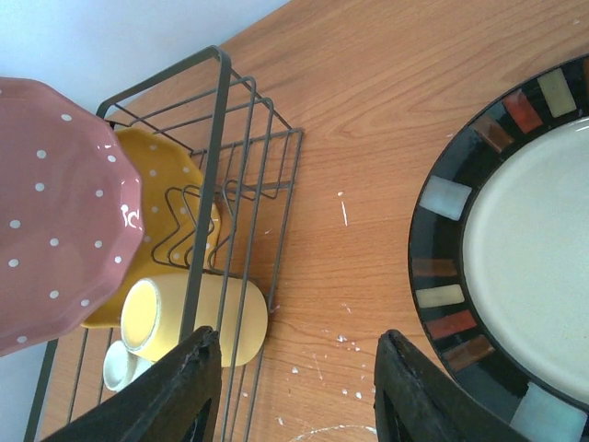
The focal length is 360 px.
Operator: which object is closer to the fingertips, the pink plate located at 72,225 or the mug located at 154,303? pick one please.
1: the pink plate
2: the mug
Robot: 2
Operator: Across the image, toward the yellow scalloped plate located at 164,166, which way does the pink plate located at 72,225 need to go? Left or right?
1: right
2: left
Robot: 1
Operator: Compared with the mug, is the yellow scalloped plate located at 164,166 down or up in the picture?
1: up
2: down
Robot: 1
